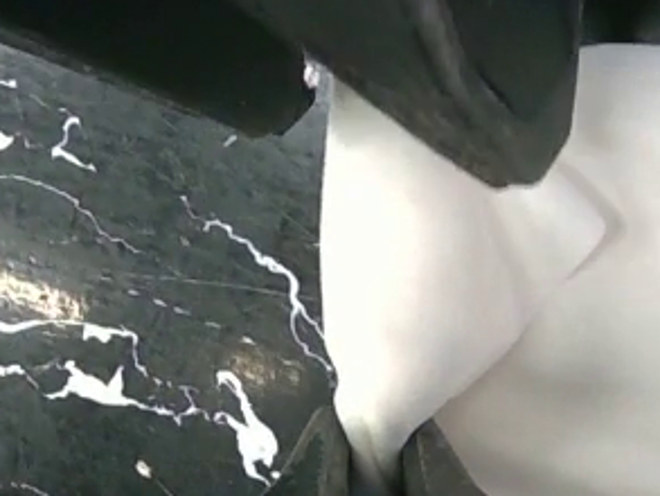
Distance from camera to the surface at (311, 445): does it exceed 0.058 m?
yes
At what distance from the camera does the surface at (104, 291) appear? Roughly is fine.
That's 0.18 m.
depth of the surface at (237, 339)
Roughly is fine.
0.17 m from the camera.
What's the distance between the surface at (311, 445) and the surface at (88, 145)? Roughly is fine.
The distance is about 0.09 m.
